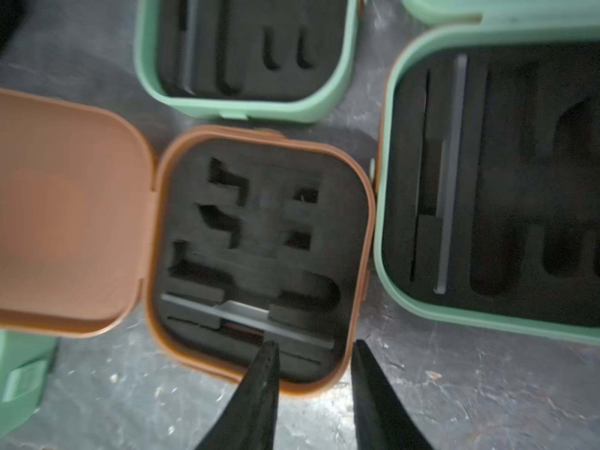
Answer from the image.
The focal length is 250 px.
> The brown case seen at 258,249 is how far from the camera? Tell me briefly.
That's 125 mm.
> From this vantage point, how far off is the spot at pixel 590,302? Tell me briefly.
88 mm or so.
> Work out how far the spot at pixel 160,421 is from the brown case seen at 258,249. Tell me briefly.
I get 119 mm.
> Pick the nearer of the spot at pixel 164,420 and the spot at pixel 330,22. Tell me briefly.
The spot at pixel 330,22, I think.
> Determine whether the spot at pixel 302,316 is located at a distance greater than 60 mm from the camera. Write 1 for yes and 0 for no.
1
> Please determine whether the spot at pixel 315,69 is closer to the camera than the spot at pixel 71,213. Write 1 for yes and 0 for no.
1
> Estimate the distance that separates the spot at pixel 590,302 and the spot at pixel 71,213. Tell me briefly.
Around 230 mm.
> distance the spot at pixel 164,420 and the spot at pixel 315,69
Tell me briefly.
About 199 mm.
